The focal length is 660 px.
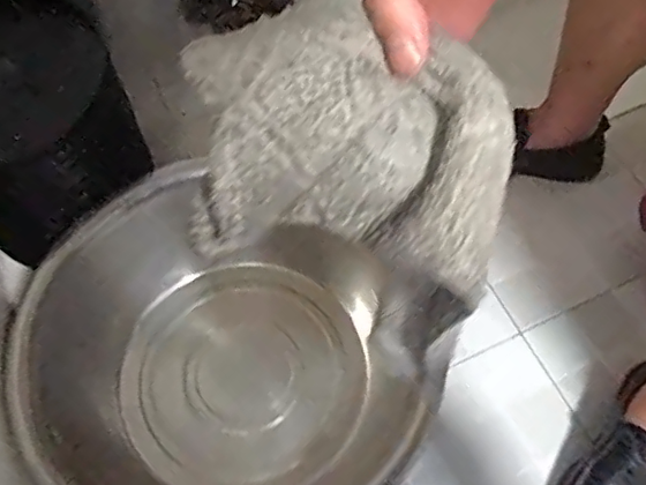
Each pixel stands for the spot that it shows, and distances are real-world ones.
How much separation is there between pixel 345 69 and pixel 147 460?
63.3cm

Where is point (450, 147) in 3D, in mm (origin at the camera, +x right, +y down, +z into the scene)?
(57, -43, 297)

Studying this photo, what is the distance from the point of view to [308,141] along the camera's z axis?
26.8cm

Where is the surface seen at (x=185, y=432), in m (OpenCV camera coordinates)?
(-0.165, 0.227, 0.802)

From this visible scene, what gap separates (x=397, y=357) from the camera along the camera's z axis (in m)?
0.40

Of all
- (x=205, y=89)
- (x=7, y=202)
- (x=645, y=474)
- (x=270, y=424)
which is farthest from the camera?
(x=7, y=202)

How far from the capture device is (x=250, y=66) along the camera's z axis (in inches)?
10.35

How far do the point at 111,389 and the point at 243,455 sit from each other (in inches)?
7.02

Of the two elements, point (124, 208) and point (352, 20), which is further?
point (124, 208)

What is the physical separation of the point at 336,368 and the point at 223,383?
0.14m

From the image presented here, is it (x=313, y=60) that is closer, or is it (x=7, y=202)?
(x=313, y=60)

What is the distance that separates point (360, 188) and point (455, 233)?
0.05 meters

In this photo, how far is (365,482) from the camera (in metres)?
0.67

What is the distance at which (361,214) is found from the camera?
0.32 metres

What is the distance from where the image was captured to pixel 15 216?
91.2 centimetres

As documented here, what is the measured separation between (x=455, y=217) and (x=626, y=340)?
66.3cm

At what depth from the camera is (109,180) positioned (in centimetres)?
98.1

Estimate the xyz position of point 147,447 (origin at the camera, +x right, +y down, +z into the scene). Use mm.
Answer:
(-206, 240, 785)

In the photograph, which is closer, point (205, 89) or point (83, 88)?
point (205, 89)

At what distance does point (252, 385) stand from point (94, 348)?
7.73 inches

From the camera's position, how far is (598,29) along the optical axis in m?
0.73

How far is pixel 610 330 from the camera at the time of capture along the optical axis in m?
0.86

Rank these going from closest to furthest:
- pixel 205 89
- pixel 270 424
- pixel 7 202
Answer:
pixel 205 89, pixel 270 424, pixel 7 202
